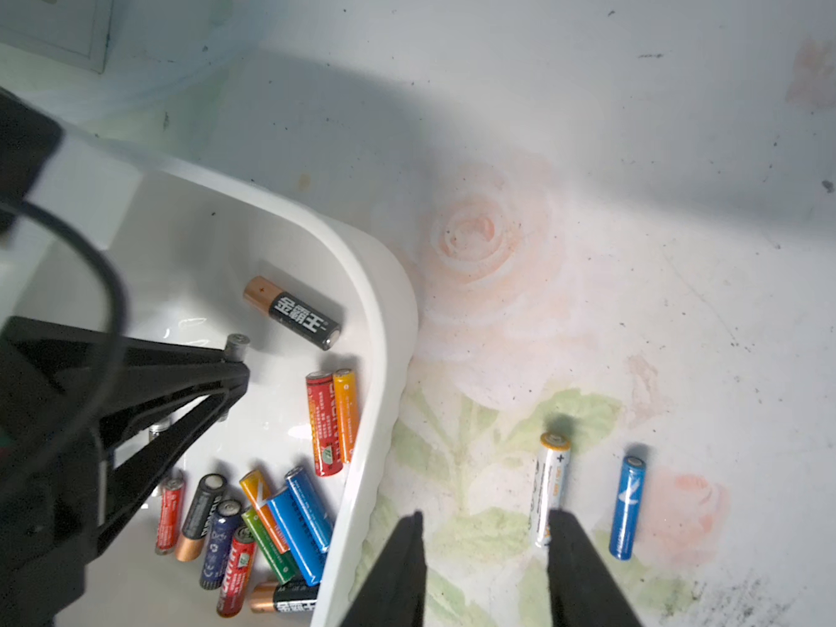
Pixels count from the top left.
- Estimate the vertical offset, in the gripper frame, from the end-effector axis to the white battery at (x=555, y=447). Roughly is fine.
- Down: 6 cm
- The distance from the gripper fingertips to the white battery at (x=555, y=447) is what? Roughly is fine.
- 10 cm
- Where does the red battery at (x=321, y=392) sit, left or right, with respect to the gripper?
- Left
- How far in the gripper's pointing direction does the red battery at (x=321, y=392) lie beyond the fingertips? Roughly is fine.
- 11 cm
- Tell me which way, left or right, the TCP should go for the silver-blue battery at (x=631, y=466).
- Right
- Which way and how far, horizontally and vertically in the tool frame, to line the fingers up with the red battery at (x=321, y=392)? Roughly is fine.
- Left: 8 cm / down: 5 cm
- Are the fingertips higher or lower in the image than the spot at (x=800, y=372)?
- Lower
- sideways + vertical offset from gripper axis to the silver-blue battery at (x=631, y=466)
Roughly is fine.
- Right: 7 cm / down: 6 cm
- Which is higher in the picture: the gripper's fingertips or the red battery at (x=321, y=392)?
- The red battery at (x=321, y=392)
